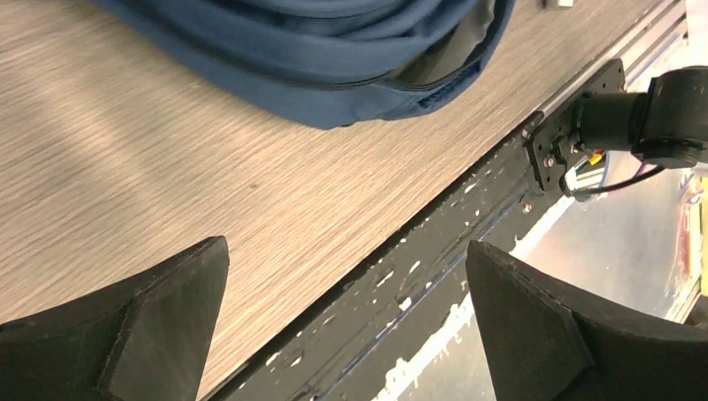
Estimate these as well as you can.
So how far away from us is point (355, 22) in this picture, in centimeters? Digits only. 16.8
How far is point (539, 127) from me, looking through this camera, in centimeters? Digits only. 44.7
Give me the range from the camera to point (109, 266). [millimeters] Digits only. 241
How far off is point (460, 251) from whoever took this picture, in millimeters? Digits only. 411
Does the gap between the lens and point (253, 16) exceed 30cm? No
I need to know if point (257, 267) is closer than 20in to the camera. Yes
